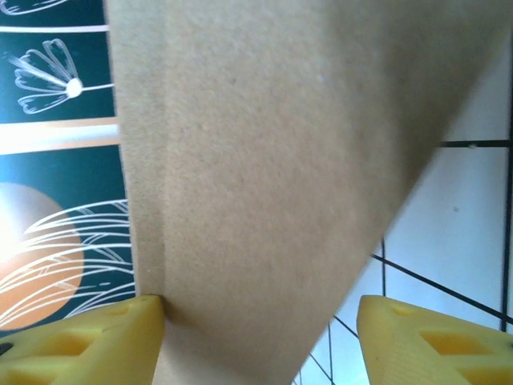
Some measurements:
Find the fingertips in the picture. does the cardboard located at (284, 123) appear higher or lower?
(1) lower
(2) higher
2
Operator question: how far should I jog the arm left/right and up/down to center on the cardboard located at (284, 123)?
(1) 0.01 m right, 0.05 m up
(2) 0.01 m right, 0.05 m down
1
